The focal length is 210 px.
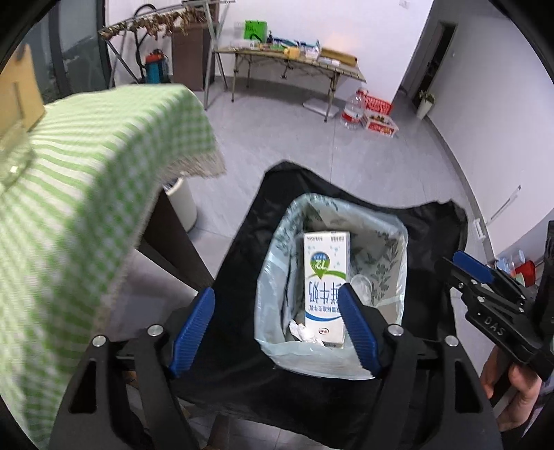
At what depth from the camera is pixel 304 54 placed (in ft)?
3.900

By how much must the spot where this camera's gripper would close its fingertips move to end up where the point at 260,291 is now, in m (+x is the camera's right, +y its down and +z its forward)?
(-0.018, 0.037, 0.128)

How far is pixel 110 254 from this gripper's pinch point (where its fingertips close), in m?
0.131

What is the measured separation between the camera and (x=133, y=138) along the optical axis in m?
0.129

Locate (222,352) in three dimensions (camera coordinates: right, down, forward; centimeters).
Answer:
(-9.1, 20.6, 31.9)

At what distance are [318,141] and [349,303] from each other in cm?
147.1

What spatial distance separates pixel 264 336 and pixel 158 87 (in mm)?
310

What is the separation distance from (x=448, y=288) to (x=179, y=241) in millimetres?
481

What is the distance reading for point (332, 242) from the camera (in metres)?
0.323

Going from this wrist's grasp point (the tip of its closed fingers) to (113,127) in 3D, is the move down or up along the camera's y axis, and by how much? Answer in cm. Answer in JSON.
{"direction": "up", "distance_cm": 11.9}

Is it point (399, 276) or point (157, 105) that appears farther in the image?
point (399, 276)

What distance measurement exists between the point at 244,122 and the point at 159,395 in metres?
1.594

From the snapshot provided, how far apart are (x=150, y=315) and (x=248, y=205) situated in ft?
2.168

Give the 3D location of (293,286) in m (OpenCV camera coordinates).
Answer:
(0.031, 0.086, 0.337)

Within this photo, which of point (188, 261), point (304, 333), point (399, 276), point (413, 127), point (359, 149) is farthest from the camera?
point (413, 127)

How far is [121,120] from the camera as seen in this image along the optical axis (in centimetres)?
12.3

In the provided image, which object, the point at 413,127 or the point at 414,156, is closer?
the point at 414,156

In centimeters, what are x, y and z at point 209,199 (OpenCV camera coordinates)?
(-31.4, -16.1, 98.9)

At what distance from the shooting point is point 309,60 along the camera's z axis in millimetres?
1138

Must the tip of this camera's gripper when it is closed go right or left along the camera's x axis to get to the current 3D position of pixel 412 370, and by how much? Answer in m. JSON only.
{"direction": "right", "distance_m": 0.045}

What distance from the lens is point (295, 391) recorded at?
10.93 inches

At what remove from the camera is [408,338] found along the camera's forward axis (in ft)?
0.206

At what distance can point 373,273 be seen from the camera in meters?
0.361

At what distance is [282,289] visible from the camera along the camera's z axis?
27.1 cm

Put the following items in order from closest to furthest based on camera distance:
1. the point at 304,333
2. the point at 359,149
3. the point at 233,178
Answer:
the point at 304,333 < the point at 233,178 < the point at 359,149

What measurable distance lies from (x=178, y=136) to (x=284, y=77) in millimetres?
1828

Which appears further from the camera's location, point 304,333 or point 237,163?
point 237,163
